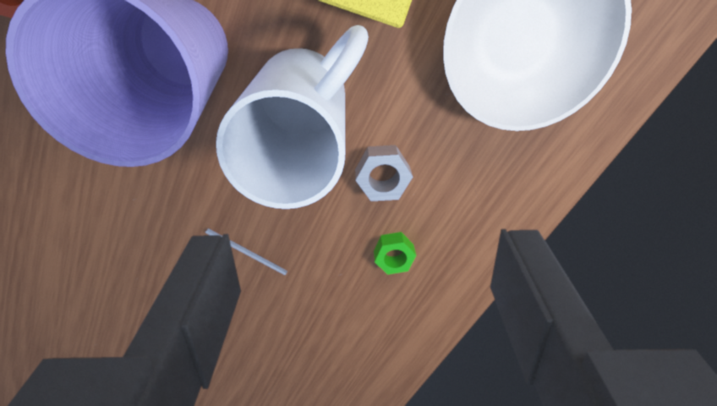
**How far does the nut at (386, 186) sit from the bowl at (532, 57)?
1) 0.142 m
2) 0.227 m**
1

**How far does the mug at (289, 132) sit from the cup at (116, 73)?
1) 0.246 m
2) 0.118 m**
2

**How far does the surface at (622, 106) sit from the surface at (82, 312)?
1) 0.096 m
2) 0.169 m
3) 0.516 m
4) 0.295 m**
3

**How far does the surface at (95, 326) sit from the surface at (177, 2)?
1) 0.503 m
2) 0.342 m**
2

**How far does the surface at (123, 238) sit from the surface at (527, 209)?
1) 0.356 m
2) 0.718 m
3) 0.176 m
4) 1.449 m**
1

